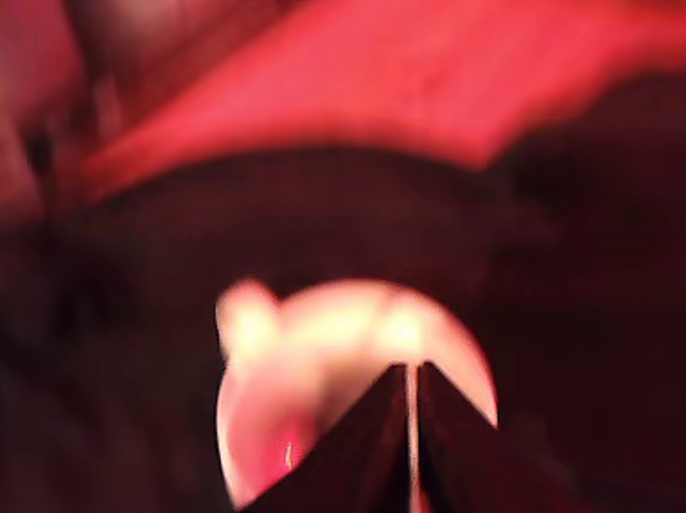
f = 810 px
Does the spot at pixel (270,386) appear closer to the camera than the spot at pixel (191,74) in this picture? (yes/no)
Yes

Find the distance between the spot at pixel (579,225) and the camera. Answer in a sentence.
From where the picture was taken, the spot at pixel (579,225) is about 13.1 inches away.

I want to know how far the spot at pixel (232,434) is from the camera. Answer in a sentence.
The distance between the camera and the spot at pixel (232,434) comes out to 9.4 inches.

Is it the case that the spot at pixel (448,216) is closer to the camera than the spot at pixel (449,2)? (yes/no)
Yes

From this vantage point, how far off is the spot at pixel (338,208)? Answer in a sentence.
The range from the camera to the spot at pixel (338,208) is 13.3 inches.

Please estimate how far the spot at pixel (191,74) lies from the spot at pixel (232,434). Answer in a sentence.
Between the spot at pixel (191,74) and the spot at pixel (232,434), the distance is 9.0 inches.

